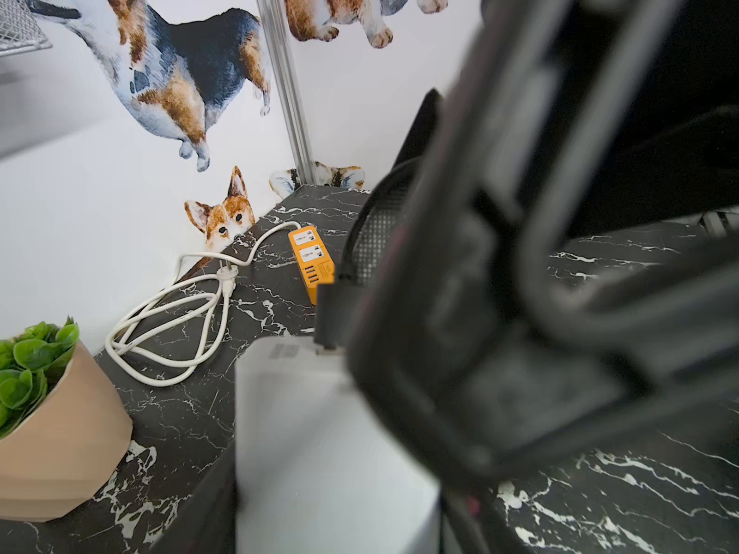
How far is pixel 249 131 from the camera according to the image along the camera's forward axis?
0.617m

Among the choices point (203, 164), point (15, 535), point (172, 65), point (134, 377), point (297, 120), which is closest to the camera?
point (15, 535)

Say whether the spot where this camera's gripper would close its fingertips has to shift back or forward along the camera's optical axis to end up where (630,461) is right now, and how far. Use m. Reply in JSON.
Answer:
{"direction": "forward", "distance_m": 0.180}

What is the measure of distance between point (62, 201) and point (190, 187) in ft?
0.612

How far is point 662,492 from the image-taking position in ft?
0.855

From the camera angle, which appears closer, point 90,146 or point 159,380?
point 159,380

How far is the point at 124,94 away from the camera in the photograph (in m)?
0.412

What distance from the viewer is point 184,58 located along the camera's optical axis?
1.563 ft

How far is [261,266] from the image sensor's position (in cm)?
52.2

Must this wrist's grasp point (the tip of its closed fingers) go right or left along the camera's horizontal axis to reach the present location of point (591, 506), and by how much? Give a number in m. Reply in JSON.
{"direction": "right", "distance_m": 0.175}

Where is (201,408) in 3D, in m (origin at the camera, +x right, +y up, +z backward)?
(-0.192, -0.139, -0.337)

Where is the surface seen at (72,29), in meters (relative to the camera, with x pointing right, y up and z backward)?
(-0.378, 0.295, -0.351)

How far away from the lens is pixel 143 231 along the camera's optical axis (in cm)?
46.7

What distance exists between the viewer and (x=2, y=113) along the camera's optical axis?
1.017 ft

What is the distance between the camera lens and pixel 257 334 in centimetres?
41.0

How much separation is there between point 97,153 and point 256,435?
20.87 inches

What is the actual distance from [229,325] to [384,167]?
1.494 ft

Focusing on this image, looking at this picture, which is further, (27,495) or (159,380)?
(159,380)

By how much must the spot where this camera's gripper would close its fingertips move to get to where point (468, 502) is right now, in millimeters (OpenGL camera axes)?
(30, 4, 27)

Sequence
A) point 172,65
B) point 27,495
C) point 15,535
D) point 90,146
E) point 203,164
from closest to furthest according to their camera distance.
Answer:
point 27,495 → point 15,535 → point 90,146 → point 172,65 → point 203,164

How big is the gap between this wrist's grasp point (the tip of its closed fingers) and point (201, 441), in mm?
293

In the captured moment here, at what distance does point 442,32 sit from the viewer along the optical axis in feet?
1.650

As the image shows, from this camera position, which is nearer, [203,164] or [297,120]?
[203,164]

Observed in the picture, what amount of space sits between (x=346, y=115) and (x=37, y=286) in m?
0.586

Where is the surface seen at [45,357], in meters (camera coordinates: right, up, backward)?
(-0.269, -0.063, -0.232)

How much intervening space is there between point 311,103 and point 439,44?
293 millimetres

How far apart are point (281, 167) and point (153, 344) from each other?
1.517 ft
